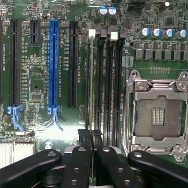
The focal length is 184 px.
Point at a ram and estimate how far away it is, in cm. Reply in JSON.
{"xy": [91, 85], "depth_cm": 19.9}
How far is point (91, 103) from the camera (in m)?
0.20
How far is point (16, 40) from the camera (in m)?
0.19
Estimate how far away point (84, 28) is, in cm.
19.7
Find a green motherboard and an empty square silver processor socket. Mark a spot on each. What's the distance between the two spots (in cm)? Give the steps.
Green motherboard: at (36, 80), depth: about 19.9 cm
Empty square silver processor socket: at (160, 113), depth: about 20.2 cm
Offset in the image plane: about 14.0 cm
Depth offset = 20.2 - 19.9 = 0.3 cm
Distance = sqrt(offset in the image plane^2 + depth offset^2) = sqrt(14.0^2 + 0.3^2) = 14.0 cm
